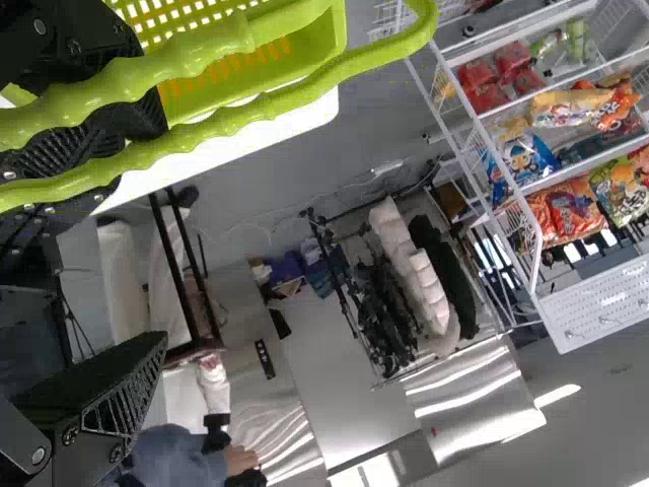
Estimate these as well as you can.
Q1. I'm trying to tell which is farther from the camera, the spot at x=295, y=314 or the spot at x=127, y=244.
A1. the spot at x=295, y=314

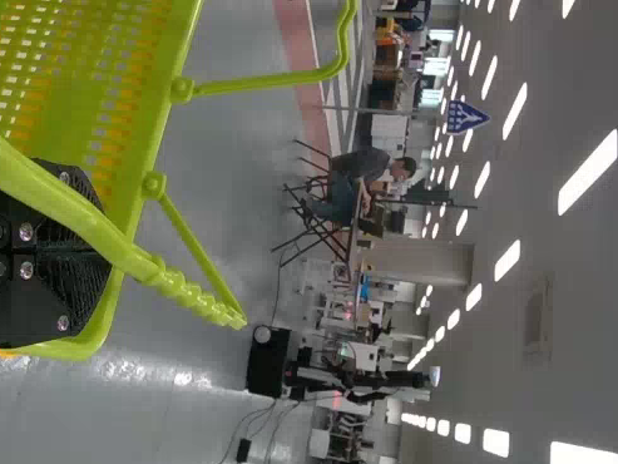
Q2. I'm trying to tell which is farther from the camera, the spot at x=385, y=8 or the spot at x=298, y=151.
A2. the spot at x=385, y=8

